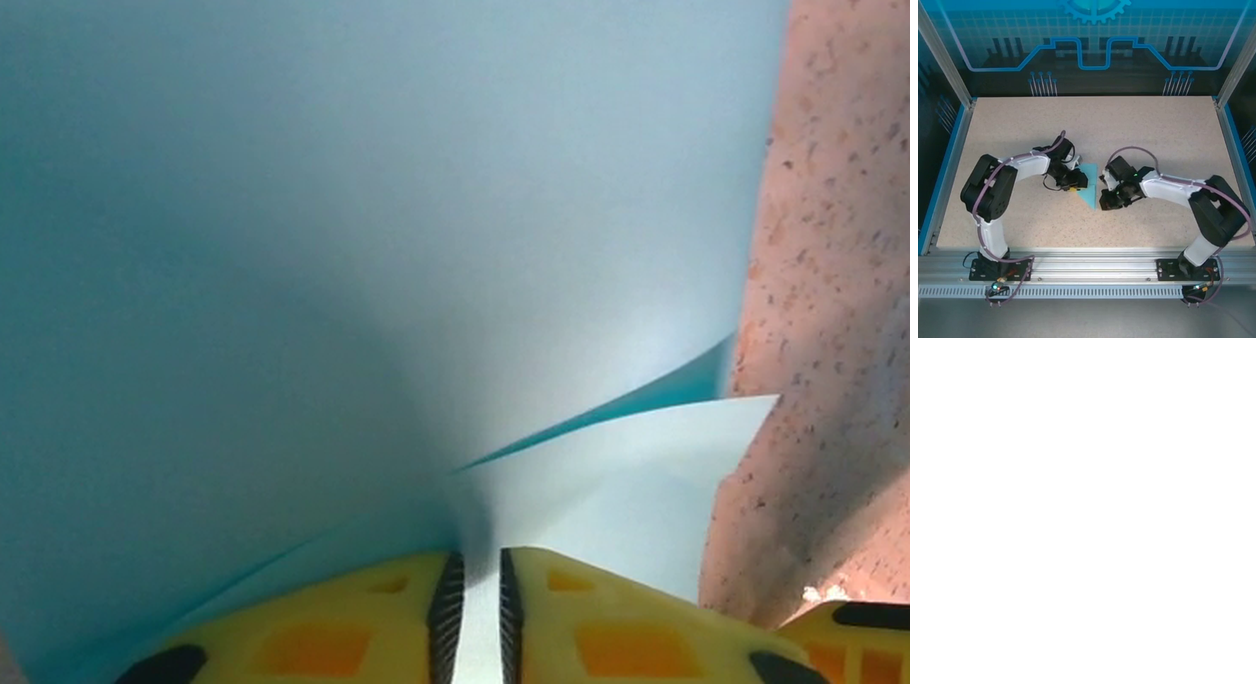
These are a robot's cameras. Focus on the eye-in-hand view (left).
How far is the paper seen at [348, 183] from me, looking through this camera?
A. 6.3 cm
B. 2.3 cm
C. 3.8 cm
A

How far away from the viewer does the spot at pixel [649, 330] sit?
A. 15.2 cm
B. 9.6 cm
B

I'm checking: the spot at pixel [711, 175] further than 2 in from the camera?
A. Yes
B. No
A

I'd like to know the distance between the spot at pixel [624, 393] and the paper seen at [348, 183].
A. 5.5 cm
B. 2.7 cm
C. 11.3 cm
A

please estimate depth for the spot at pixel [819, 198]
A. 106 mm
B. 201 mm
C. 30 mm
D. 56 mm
A

